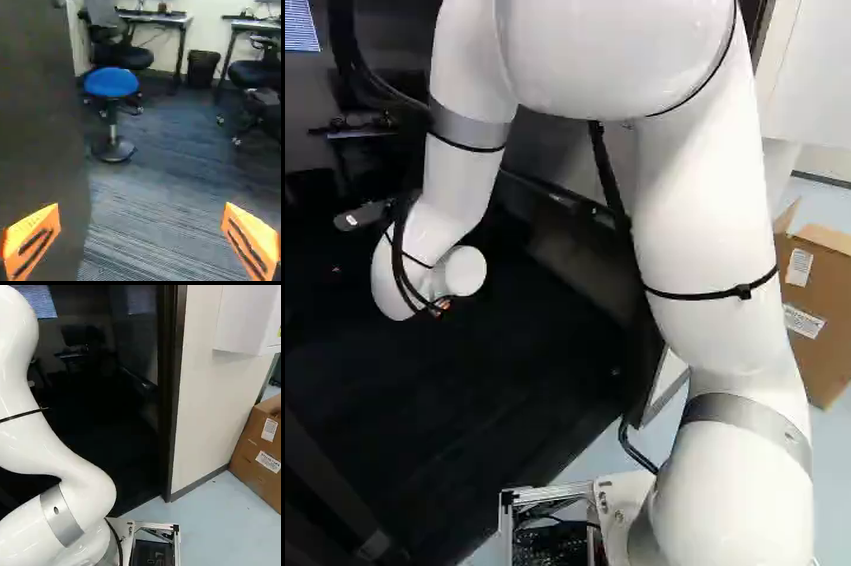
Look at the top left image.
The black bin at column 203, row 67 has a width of 1.0 feet.
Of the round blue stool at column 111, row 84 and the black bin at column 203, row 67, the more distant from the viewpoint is the black bin.
